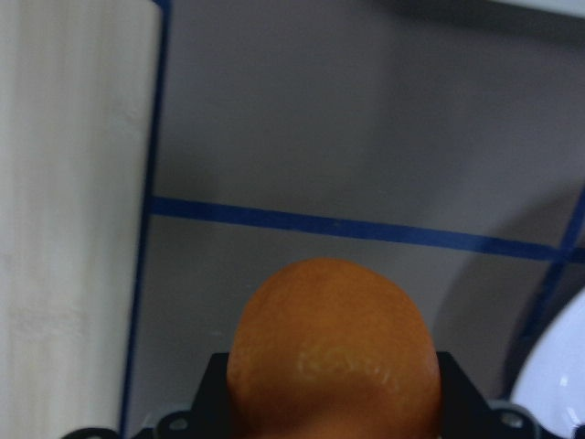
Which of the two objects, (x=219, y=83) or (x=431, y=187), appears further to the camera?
(x=431, y=187)

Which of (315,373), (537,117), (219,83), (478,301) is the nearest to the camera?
(315,373)

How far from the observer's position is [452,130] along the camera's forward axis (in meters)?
0.214

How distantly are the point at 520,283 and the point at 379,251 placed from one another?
9.0 centimetres

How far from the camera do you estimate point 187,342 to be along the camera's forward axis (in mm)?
240

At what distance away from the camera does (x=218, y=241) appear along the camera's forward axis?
0.727 feet

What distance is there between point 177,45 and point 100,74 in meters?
0.036

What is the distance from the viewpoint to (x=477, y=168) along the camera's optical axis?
22.2cm

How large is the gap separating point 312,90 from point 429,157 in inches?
2.74

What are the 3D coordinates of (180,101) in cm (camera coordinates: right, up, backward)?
(-5.3, 5.5, -19.6)

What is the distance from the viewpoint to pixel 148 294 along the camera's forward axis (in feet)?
0.745

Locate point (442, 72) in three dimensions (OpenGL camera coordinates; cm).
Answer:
(7.1, 7.2, -20.4)

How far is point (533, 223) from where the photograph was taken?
0.777 ft

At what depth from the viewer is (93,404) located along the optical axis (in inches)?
9.40

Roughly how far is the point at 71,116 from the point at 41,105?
13 mm

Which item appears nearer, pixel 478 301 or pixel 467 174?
pixel 467 174

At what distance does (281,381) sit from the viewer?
0.124 meters

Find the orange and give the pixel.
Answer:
(333,348)
